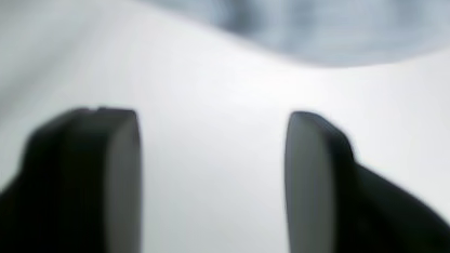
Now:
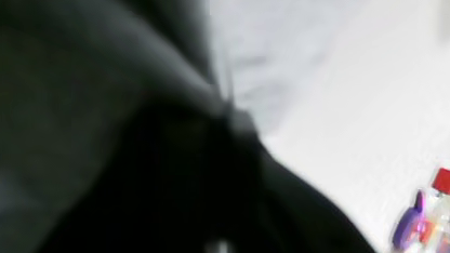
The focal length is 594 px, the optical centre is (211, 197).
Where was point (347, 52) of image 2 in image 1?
out of view
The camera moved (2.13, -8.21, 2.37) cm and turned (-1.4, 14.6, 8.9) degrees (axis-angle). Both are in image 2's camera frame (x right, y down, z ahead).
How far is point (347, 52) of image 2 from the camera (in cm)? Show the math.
Same point in image 1: out of view, so can't triangulate
Depth by eye ~ 40.1 cm
